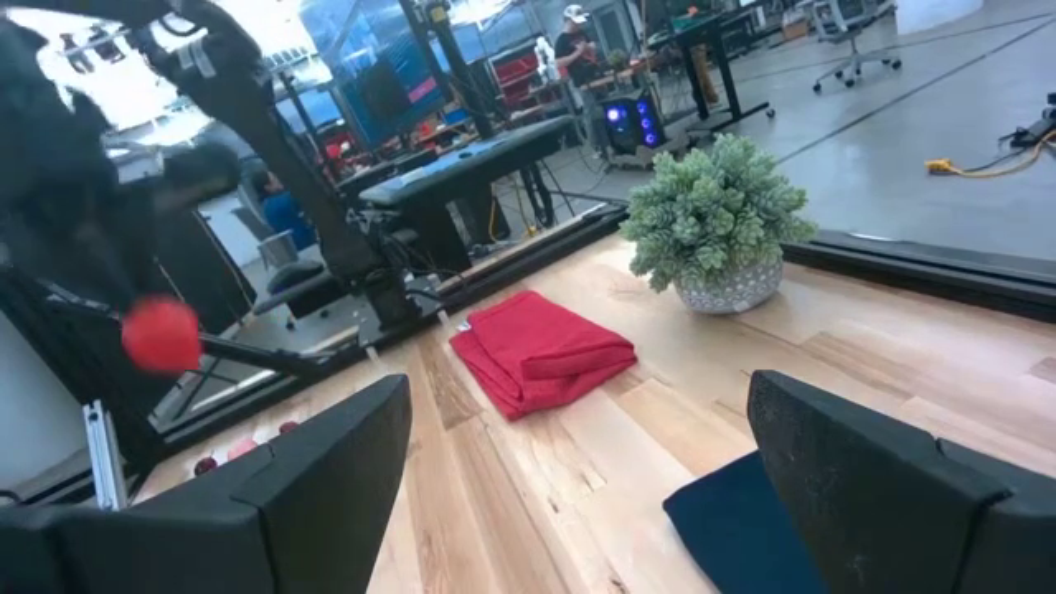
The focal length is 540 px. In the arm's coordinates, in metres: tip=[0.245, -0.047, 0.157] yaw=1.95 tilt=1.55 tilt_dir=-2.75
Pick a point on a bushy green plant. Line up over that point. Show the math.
Bushy green plant: pixel (710, 225)
Spot straight below the gripper: below the picture
Error right in the picture ≈ 0.103 m
Error up in the picture ≈ 0.299 m
Picture right, in the arm's axes = (cos(yaw), sin(yaw)) = (cos(1.95), sin(1.95)) = (-0.370, 0.929)
Picture up, in the arm's axes = (-sin(yaw), cos(yaw)) = (-0.929, -0.370)
Move = error right × picture right + error up × picture up = 0.103 × (-0.370, 0.929) + 0.299 × (-0.929, -0.370) = (-0.316, -0.015) m
Target = tip + move = (0.245, -0.047) + (-0.316, -0.015) = (-0.071, -0.062) m
Length of the move = √((-0.316)² + (-0.015)²) = 0.316 m
Lined up to begin with (within 0.02 m)? 0.316 ≥ 0.02, so no
